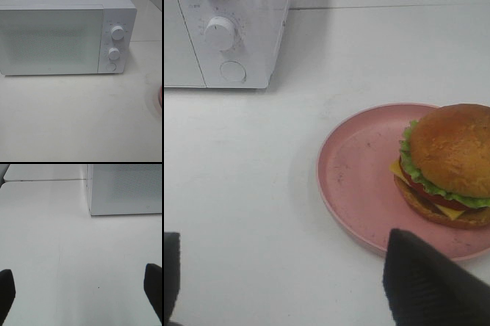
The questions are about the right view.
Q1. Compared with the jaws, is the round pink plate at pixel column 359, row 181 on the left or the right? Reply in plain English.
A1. To line up with the round pink plate at pixel column 359, row 181, the gripper must shift right.

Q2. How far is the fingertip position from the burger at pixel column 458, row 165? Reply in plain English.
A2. From the end effector fingertips to the burger at pixel column 458, row 165 it is 24.8cm.

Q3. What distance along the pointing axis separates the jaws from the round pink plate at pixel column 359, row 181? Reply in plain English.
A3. Depth-wise, along the approach, the round pink plate at pixel column 359, row 181 lies in front of the fingers by 28.2cm.

